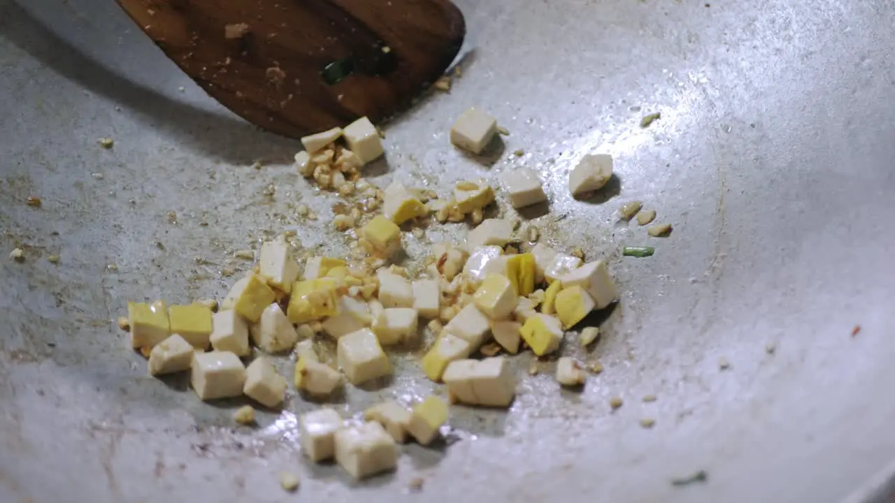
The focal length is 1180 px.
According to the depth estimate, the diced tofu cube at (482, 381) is 0.295 metres from the camera.
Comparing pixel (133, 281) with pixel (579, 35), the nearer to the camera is pixel (133, 281).
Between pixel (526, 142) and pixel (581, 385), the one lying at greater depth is pixel (526, 142).
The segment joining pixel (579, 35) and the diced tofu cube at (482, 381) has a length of 0.140 metres.
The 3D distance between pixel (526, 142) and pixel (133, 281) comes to 0.130 metres.
